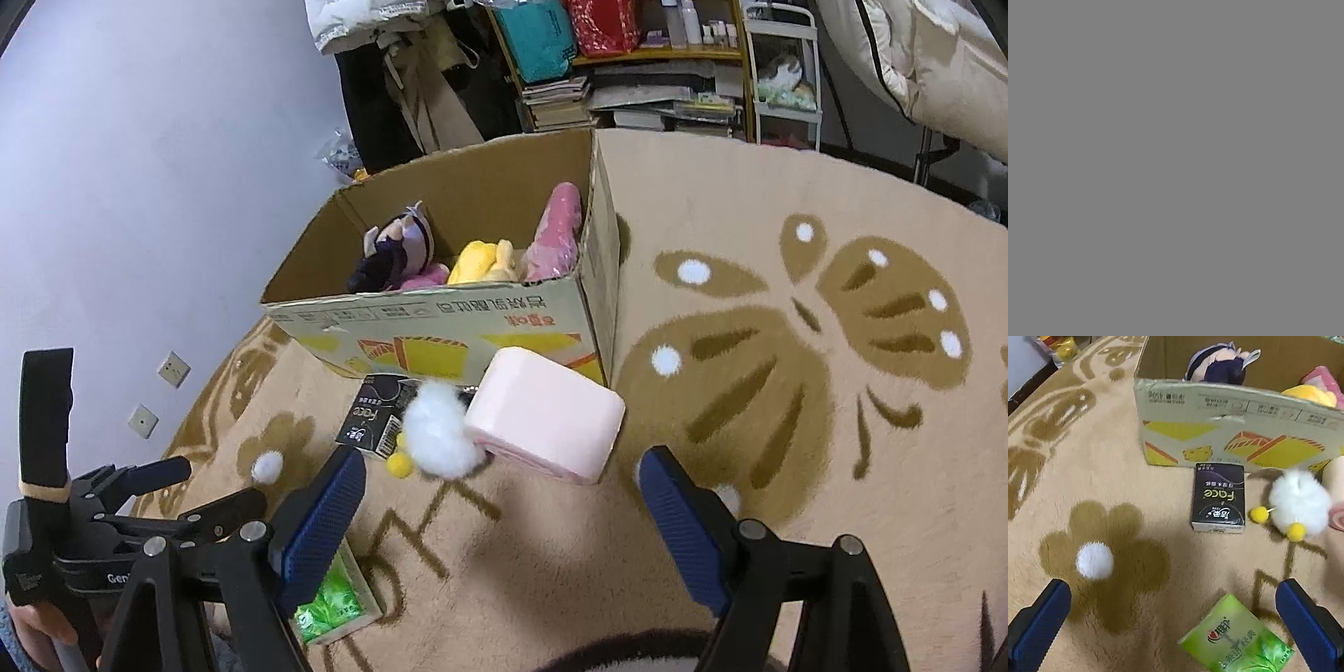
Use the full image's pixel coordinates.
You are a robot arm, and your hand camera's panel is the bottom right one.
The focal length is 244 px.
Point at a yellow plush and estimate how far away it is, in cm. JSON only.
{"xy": [1311, 395], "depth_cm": 18.7}
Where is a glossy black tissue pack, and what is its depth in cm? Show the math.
Pixel: (1218, 498)
Endpoints: (1192, 496), (1244, 499)
Apparent span = sqrt((1244 - 1192)^2 + (499 - 496)^2) = 52 px
True span ≈ 4.8 cm
Distance from the camera = focal length * true span / apparent span = 244 * 4.8 / 52 = 22.5 cm
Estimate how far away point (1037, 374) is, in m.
0.985
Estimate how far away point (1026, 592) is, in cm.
18.9
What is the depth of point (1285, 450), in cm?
19.9
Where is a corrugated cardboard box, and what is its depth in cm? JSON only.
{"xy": [1259, 427], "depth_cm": 17.7}
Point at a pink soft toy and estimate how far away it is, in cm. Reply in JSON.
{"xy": [1326, 380], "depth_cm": 22.1}
